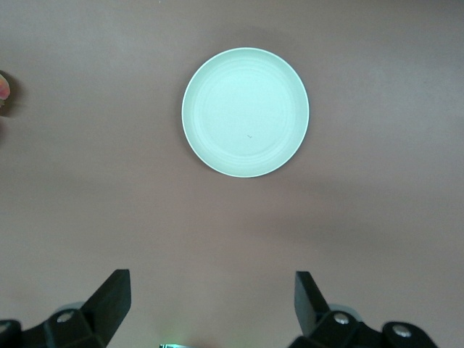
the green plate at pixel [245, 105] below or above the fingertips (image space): above
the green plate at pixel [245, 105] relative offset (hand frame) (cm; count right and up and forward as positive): (4, 15, 37)
